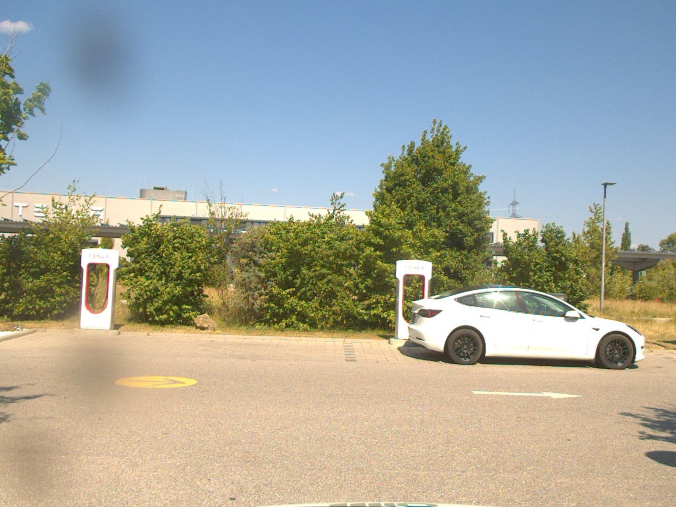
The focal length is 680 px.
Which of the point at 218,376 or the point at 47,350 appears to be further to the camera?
the point at 47,350

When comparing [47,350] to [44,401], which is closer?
[44,401]

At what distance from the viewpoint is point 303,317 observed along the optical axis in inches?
696

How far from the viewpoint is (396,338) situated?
15155mm

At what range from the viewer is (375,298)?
17.5 m

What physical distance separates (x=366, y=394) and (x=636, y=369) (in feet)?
21.3

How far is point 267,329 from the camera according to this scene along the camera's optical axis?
1693 centimetres

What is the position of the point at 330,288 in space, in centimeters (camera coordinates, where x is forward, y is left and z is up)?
(1732, 18, -85)

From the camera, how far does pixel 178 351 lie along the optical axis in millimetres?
13031

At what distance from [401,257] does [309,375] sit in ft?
26.8

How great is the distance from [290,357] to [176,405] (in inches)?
217

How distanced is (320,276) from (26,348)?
7.37 metres

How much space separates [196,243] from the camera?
17905 millimetres

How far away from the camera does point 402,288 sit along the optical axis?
1521cm

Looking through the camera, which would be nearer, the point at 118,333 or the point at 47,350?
the point at 47,350

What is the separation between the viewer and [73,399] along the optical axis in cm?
746

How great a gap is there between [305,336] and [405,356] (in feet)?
9.71

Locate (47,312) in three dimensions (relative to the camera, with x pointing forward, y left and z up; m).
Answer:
(17.62, 7.46, -1.43)

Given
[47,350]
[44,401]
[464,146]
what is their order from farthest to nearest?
[464,146], [47,350], [44,401]

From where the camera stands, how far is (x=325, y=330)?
17.2 m

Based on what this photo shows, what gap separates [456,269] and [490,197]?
9.01 ft

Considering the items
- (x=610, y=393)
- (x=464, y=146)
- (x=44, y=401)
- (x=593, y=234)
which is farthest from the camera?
(x=593, y=234)

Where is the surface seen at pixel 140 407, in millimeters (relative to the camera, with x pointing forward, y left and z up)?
(7190, 2071, -1534)
